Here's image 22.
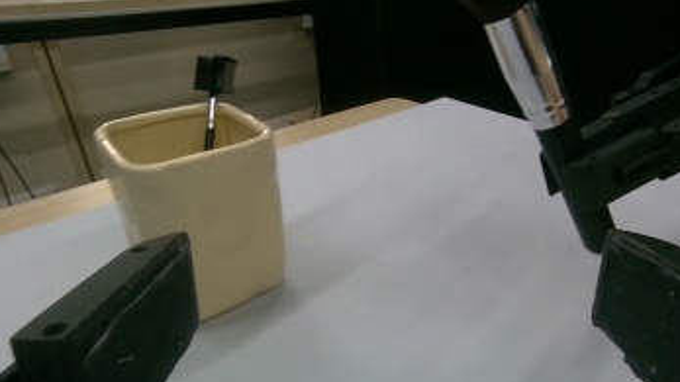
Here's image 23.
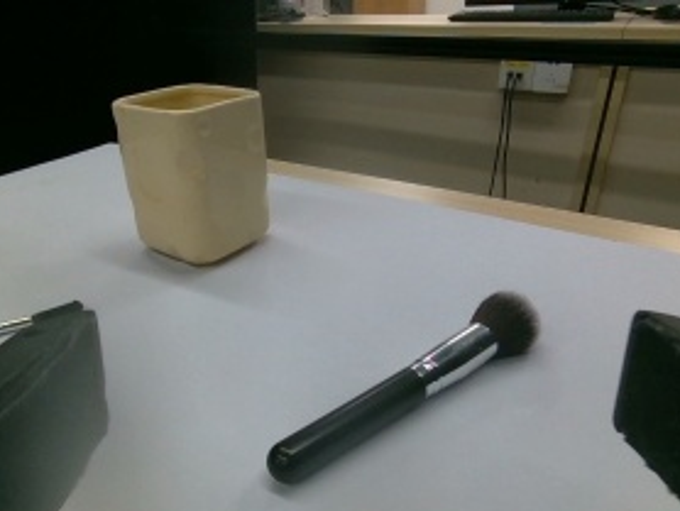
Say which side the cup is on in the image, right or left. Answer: left
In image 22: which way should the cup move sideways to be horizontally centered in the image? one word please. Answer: right
